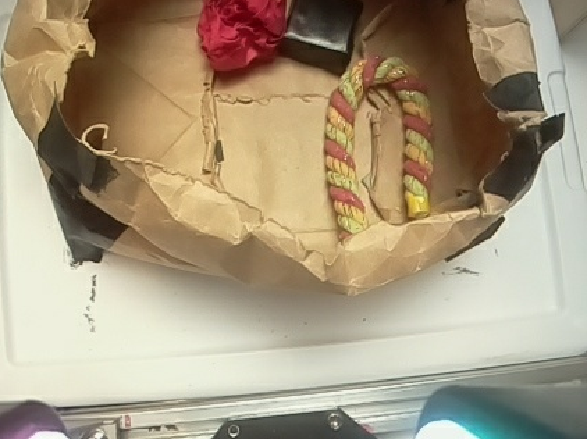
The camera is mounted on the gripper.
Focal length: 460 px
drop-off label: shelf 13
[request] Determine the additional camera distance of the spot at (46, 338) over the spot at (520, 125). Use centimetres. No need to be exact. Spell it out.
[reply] seven centimetres
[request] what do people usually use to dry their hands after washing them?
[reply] a towel
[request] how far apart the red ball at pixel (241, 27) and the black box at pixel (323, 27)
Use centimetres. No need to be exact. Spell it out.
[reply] five centimetres
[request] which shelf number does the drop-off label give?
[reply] shelf 13
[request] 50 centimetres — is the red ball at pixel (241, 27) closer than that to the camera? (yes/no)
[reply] yes
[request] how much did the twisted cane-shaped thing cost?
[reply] i can't tell its price from the photo.
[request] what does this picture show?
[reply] it shows a torn brown paper container holding a few colorful items, seen from above.
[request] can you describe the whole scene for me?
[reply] a crumpled brown paper container patched with black tape sits on a white plastic surface. inside it are a twisted multicolored cane-shaped item, a crumpled pinkish-red ball and a shiny black object. part of a metal and black mechanism with glowing lights runs along the bottom edge.
